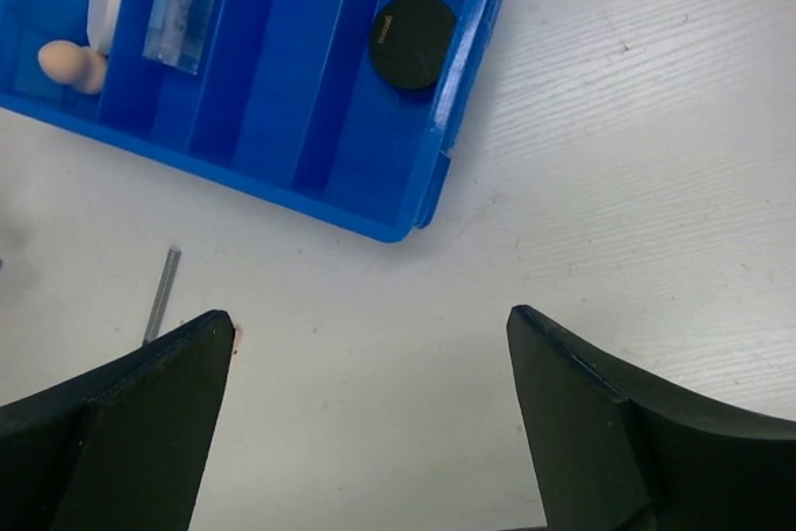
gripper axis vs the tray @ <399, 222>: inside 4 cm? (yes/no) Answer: No
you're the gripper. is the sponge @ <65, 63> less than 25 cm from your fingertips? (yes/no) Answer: No
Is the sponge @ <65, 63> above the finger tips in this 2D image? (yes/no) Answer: Yes.
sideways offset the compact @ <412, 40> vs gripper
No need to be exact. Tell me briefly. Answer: About 2 cm to the right.
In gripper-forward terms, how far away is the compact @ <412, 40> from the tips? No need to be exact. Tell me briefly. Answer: About 25 cm along the axis.
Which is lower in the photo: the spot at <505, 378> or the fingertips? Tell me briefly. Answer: In the photo, the spot at <505, 378> appears lower than the fingertips.
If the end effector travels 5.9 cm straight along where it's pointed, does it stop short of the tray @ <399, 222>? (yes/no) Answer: Yes
